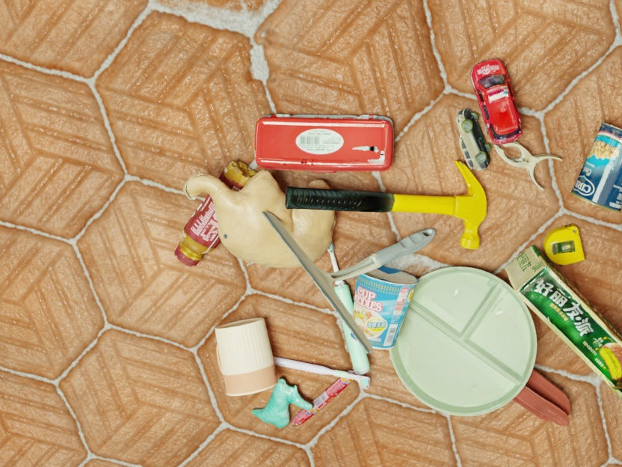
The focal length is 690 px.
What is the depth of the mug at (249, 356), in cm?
108.9
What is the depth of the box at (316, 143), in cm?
100.6
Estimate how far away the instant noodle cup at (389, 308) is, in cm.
103.8
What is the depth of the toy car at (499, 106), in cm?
95.8
